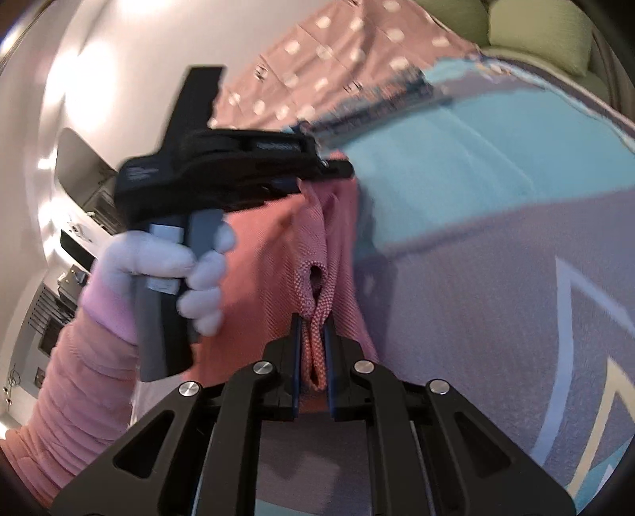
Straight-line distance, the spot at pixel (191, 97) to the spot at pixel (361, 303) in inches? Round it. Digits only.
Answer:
7
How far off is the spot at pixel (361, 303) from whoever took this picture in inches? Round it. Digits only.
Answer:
6
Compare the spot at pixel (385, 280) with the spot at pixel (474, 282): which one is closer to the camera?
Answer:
spot at pixel (474, 282)
